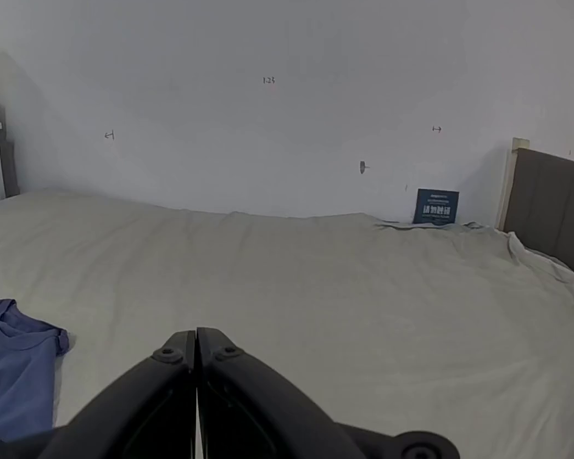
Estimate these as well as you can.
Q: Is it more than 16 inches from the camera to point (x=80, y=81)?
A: yes
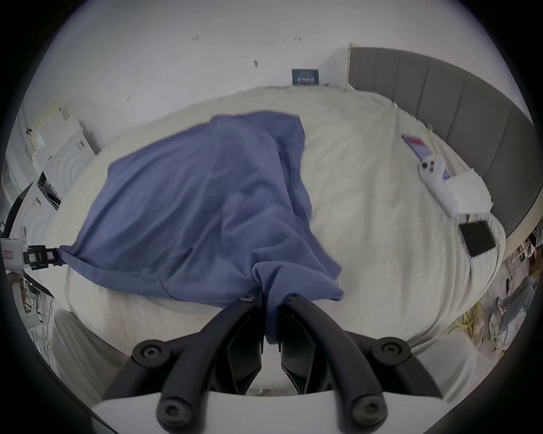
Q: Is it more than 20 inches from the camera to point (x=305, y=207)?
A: no
